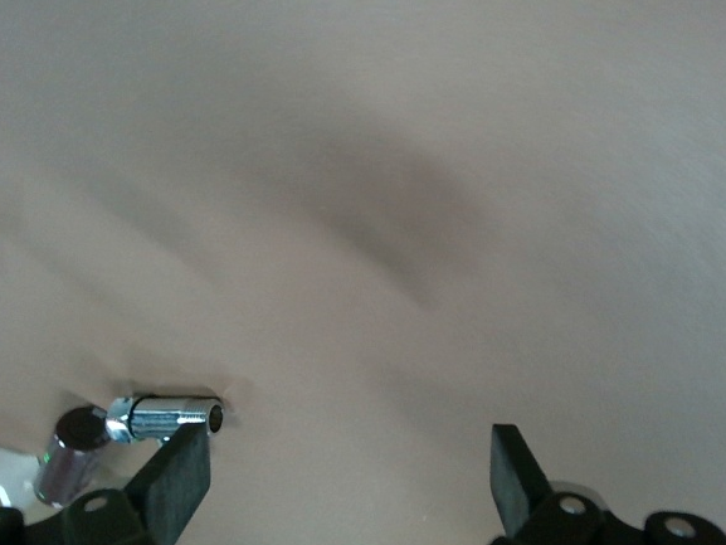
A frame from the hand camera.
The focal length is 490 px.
How far into the scene is the chrome fitting near (162, 414), counting from the camera? Report lengths in cm. No need to be exact.
26

The spot at pixel (100, 92) or the spot at pixel (510, 103), farther from camera?
spot at pixel (100, 92)

What's nearer the camera in this picture, the spot at pixel (230, 350) or the spot at pixel (432, 77)?
spot at pixel (432, 77)

